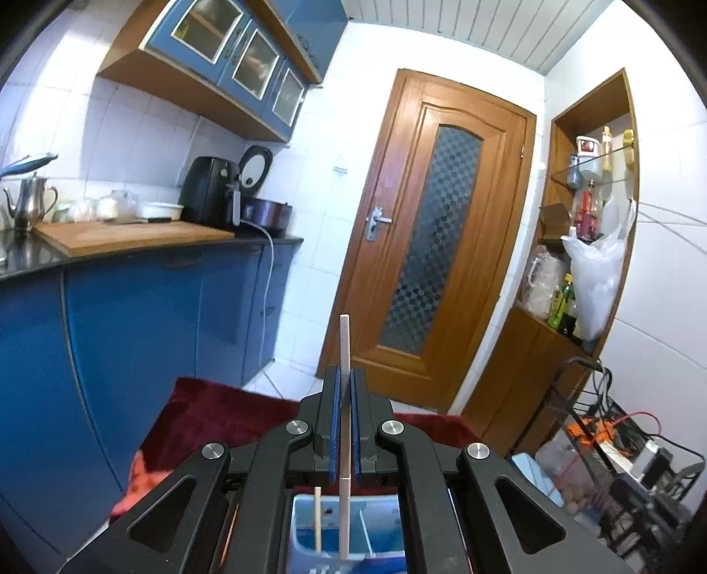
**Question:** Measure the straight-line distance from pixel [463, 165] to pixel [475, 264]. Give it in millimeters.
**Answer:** 540

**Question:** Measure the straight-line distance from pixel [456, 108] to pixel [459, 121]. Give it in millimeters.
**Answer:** 86

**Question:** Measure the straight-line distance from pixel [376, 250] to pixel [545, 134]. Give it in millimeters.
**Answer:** 1284

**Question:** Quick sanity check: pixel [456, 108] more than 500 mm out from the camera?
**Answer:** yes

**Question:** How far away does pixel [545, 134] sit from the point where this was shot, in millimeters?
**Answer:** 1048

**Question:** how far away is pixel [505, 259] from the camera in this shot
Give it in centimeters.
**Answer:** 128.9

